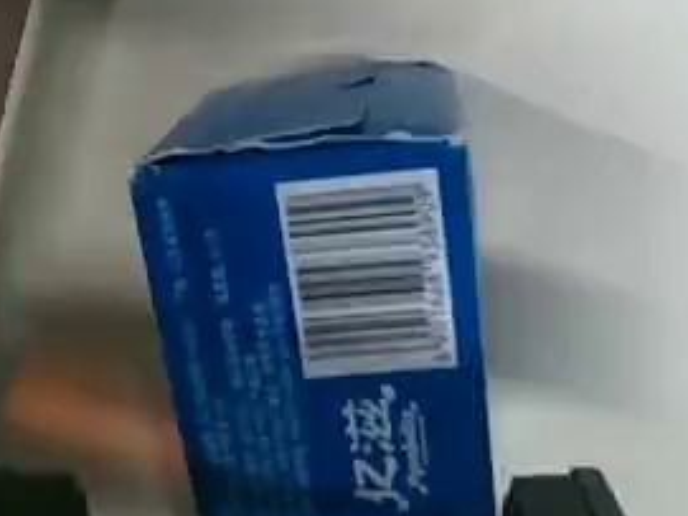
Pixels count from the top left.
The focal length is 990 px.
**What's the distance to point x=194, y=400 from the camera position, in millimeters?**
~168 millimeters.

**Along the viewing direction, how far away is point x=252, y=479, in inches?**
~6.8 inches.

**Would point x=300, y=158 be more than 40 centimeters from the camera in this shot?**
No.

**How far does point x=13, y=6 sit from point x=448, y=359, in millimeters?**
~124 millimeters.

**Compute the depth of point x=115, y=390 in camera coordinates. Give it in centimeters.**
~24.2 centimeters.

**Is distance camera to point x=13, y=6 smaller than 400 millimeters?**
Yes.

